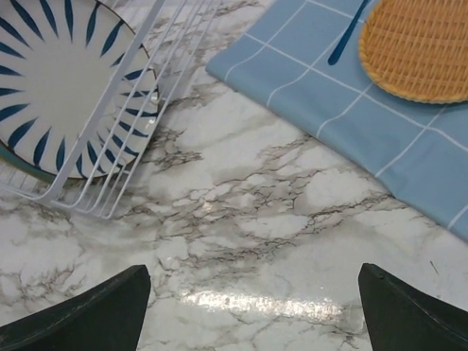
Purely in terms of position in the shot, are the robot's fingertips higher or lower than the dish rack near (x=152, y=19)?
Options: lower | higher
lower
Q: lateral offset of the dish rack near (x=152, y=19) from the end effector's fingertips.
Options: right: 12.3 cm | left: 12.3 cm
left: 12.3 cm
